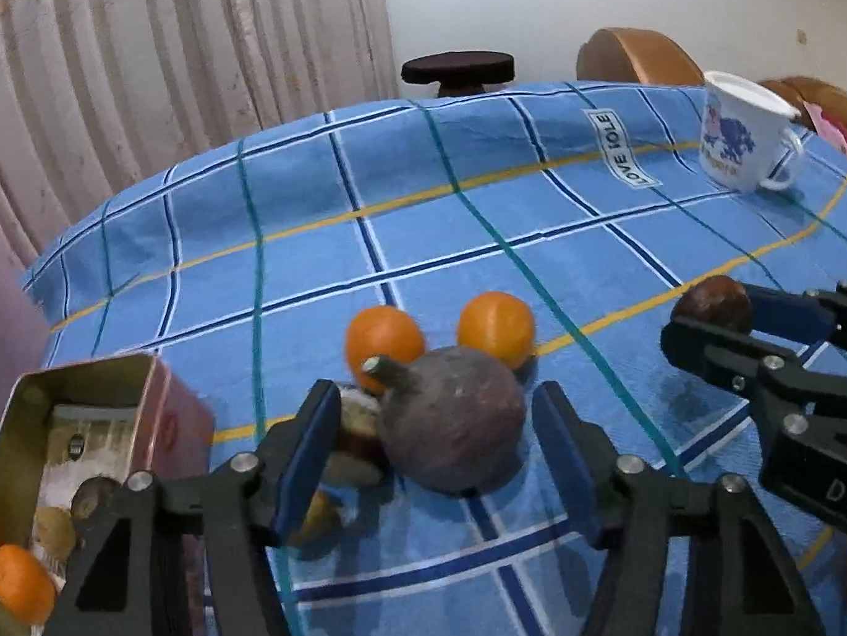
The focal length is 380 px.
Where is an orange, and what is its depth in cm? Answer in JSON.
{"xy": [497, 325], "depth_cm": 15.0}
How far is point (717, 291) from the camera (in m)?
0.110
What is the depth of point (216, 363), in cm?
18.5
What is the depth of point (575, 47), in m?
1.983
